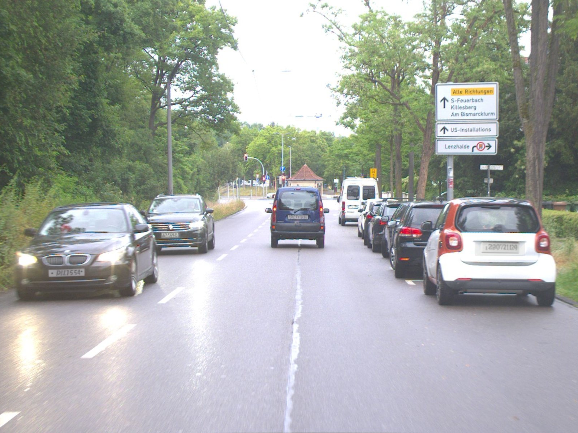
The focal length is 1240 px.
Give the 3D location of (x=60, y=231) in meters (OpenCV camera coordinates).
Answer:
(-3.80, 0.25, 20.61)

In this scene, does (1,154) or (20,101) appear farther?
(1,154)

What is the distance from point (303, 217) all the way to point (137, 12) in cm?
3265

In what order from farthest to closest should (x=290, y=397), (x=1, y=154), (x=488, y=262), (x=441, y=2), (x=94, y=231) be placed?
(x=441, y=2) → (x=1, y=154) → (x=94, y=231) → (x=488, y=262) → (x=290, y=397)

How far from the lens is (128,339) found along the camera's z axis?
43.2 ft

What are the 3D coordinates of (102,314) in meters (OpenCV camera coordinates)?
(-2.43, 1.27, 16.17)

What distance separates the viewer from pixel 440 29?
5178cm

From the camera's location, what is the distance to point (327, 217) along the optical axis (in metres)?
36.0

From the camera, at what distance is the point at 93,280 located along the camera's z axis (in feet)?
62.7

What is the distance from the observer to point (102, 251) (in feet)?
62.4

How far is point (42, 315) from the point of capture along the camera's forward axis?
637 inches

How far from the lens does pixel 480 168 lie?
61.0m

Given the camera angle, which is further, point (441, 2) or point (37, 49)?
point (441, 2)

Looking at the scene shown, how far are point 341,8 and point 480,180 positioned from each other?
11587 mm

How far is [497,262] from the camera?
17242 millimetres

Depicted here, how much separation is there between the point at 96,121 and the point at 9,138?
1868 cm

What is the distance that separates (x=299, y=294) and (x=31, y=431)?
11.1m

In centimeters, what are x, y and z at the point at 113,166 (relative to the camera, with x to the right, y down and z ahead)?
(-1040, -298, 7374)

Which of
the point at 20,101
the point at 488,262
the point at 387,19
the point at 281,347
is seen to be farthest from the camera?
the point at 387,19

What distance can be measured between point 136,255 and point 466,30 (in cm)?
3499

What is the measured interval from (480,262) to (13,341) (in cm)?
703

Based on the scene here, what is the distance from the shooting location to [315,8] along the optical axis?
198 ft
